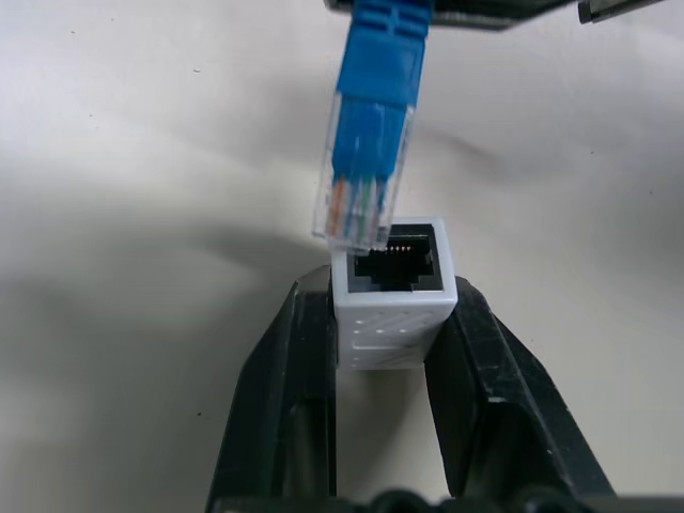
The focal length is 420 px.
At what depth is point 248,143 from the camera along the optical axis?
125 millimetres

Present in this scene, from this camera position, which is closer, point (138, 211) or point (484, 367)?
point (484, 367)

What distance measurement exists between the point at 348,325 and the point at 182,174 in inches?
2.79

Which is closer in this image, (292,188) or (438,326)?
(438,326)

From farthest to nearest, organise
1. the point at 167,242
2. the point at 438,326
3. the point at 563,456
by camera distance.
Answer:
the point at 167,242, the point at 438,326, the point at 563,456

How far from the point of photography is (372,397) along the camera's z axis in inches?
3.77

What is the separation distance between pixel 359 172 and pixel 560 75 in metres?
0.126

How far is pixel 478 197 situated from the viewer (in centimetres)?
12.4

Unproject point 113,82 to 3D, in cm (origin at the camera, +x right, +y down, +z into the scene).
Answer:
(-7.1, -5.5, 13.0)

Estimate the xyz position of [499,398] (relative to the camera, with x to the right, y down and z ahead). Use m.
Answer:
(0.023, 0.020, 0.061)

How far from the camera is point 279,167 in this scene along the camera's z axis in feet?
0.400

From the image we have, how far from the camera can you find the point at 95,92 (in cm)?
12.8

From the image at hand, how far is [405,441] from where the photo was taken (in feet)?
0.304

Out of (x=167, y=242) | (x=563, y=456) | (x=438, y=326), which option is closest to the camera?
(x=563, y=456)

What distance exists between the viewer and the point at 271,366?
6.6cm

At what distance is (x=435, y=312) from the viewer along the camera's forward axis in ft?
0.244

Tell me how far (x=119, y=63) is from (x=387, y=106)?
0.370ft

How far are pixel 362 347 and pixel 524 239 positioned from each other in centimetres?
6.3

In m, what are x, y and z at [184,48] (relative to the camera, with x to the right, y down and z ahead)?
(-0.052, -0.070, 0.139)

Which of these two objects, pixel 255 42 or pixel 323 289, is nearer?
pixel 323 289

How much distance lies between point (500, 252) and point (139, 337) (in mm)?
94

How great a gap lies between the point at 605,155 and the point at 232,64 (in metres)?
0.126

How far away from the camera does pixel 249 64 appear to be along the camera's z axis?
0.138 metres
